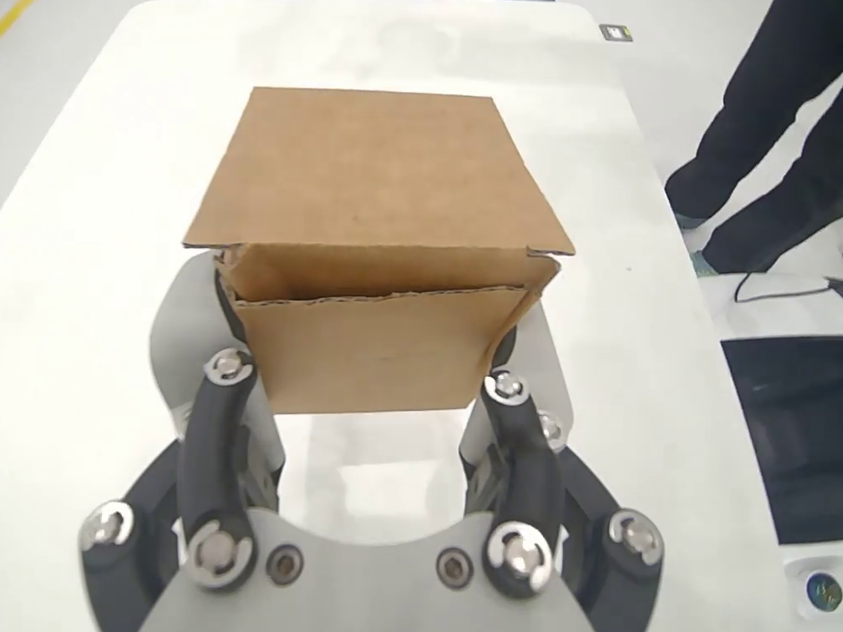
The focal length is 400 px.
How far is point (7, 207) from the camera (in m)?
0.348
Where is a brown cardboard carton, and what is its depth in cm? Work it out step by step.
Pixel: (384, 235)
Endpoints: (221, 248), (552, 258)
Size in pixels = √((552 - 221)² + (258 - 248)²) = 331 px
True size ≈ 8.1 cm
Depth = focal length · true size / size in pixels = 400 · 8.1 / 331 = 9.8 cm
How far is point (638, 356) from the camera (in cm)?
27.3
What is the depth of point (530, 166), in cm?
35.8
